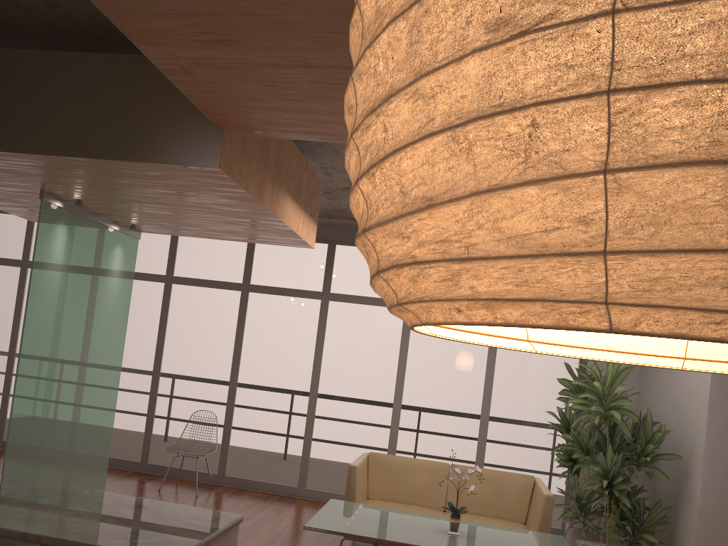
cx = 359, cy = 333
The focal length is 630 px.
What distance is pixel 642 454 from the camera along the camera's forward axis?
17.4ft

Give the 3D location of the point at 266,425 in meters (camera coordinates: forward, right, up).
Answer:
(7.63, -1.13, -1.11)

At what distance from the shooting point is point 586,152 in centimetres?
22

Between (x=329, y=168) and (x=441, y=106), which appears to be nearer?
(x=441, y=106)

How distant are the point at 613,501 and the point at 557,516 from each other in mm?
1224

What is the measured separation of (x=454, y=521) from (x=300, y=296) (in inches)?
152

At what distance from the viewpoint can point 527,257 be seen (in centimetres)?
25

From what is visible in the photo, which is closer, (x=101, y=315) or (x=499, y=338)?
(x=499, y=338)

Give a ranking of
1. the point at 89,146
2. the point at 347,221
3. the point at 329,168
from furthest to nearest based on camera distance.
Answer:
the point at 347,221 → the point at 329,168 → the point at 89,146

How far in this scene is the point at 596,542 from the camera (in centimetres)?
616

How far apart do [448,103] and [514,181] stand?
5 cm

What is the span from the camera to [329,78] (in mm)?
2410

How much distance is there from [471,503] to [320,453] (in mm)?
2189

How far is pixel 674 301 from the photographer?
225mm

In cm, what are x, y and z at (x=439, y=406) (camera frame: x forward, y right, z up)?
(732, 94, -84)

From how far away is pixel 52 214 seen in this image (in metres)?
4.40

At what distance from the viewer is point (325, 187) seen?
6.26 metres

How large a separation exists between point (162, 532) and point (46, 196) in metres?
2.74

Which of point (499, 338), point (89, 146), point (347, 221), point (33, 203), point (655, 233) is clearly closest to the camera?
point (655, 233)

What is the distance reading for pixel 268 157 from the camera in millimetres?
3925

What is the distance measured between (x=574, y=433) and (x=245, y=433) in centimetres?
389

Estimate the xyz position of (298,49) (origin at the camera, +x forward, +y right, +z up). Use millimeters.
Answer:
(2208, -215, 1001)
